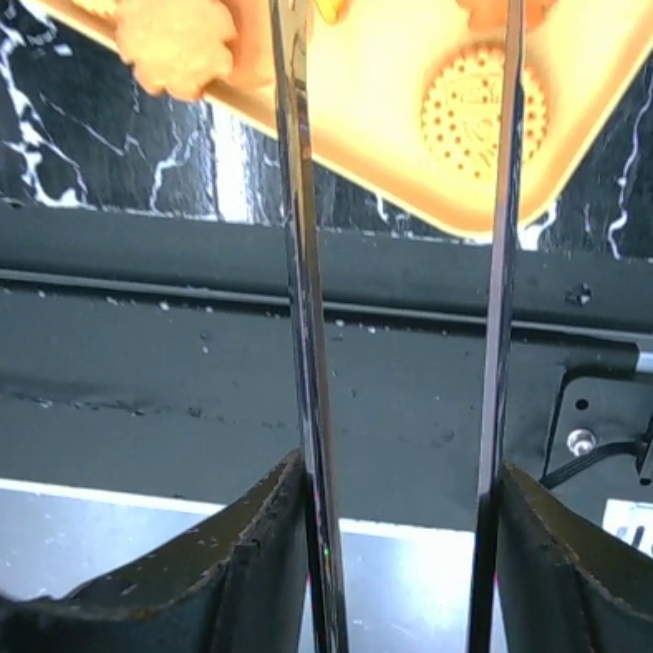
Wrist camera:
Is the yellow tray at pixel [373, 63] within 9 centimeters of the gripper's fingertips by straight-line distance? -> Nope.
If the goal is clearance from the orange cookie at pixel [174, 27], is the correct sideways move for the gripper right or left? -> Right.
Would the gripper fingertips overshoot the orange cookie given a forward move of 41 centimeters? -> Yep.
